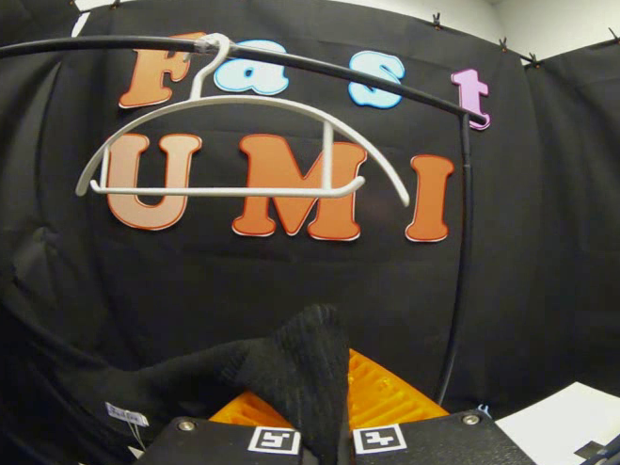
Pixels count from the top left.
Distance from the rail at (244, 52) to the surface at (497, 97)?
1.212 metres

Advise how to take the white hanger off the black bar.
Grip it near the hook, lift it until the hook clears the bar, then move it away without snagging.

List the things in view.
There is a white hanger on a black rail, colourful letters reading "Fast UMI", a black backdrop, dark fabric with a small tag, an orange ribbed gripper with two black-and-white markers, and a white sheet-like item at the lower right.

Estimate the camera's range to the surface at (409, 191).
0.978 metres

Checking: how far is the surface at (409, 191) from the surface at (257, 86)?
0.653 metres

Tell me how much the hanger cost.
I can't tell what it cost, as no price for it can be seen in the photo.

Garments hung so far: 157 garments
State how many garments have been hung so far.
157 garments

